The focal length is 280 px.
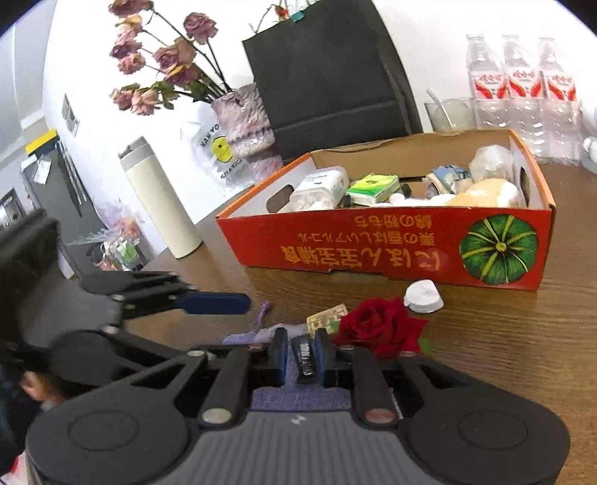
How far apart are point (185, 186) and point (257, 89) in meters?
0.655

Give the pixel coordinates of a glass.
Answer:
[449, 114]

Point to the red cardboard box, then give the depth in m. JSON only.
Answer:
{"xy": [373, 250], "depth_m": 0.213}

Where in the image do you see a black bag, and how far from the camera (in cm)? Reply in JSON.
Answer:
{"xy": [328, 75], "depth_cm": 35.1}

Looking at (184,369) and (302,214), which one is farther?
(302,214)

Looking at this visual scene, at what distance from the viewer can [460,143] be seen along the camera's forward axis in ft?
0.957

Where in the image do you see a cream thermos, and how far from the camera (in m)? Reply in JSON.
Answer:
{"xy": [160, 202], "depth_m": 0.411}

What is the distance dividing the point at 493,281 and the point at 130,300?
263mm

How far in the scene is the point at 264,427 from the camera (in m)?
0.052

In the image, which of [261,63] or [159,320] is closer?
[159,320]

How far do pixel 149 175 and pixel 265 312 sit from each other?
31.5 centimetres

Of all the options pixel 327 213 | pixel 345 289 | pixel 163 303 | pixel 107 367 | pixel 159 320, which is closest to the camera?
pixel 107 367

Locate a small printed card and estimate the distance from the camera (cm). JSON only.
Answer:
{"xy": [326, 319], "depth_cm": 19.7}

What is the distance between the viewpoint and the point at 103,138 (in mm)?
1146

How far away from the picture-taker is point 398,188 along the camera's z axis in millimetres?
359

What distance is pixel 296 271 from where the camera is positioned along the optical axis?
11.41 inches

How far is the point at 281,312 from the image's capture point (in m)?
0.246

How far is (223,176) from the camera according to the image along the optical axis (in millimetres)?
695

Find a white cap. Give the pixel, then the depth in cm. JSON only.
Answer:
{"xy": [423, 297], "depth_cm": 18.5}

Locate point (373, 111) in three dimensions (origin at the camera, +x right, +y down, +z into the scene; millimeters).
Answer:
(108, -230, 351)

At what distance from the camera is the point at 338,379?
0.284 ft

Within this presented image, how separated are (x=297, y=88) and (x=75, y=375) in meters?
0.476

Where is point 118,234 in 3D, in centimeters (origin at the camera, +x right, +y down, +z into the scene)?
(-123.2, -23.0, 158.0)
